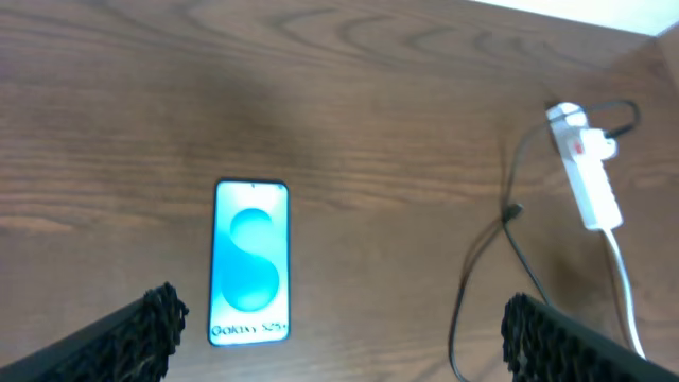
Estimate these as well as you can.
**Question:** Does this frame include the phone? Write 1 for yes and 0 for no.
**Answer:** 1

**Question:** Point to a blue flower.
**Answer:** not in frame

